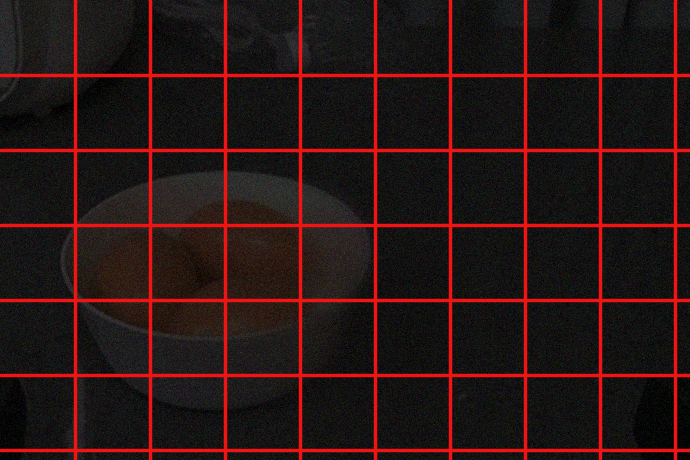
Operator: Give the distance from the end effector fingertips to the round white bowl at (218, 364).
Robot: 158 mm
